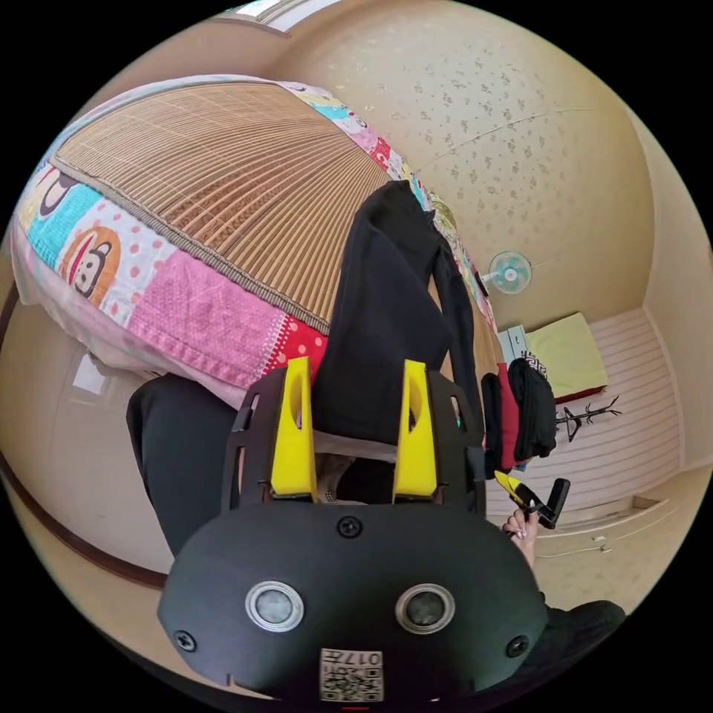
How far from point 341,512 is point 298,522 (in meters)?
0.012

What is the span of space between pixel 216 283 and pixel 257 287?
0.040m

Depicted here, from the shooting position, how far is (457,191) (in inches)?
46.94

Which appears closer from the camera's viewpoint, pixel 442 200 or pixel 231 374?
pixel 231 374

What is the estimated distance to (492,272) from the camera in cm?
155.9

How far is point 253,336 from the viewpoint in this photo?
175mm

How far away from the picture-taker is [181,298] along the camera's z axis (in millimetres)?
130

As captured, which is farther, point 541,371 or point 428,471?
point 541,371

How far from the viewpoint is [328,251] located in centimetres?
27.0

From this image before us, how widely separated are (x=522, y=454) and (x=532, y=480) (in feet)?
7.097

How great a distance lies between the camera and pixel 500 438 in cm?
64.1

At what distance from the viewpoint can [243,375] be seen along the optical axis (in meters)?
0.169

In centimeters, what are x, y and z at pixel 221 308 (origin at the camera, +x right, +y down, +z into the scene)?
(-12.0, -4.8, 15.5)

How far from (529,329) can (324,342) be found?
3010 mm

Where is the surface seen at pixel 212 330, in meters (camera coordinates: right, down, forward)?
(-0.125, -0.028, 0.151)

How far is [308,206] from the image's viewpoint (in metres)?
0.270

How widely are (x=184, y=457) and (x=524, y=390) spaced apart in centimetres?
89.1

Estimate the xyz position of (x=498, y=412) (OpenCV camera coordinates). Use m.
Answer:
(0.504, 0.176, 0.667)

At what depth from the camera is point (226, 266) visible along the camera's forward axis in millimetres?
162

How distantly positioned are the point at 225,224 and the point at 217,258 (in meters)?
0.050

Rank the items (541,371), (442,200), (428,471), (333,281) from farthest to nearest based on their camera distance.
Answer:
(442,200)
(541,371)
(333,281)
(428,471)

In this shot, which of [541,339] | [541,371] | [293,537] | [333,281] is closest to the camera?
[293,537]

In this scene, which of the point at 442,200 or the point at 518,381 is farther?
the point at 442,200
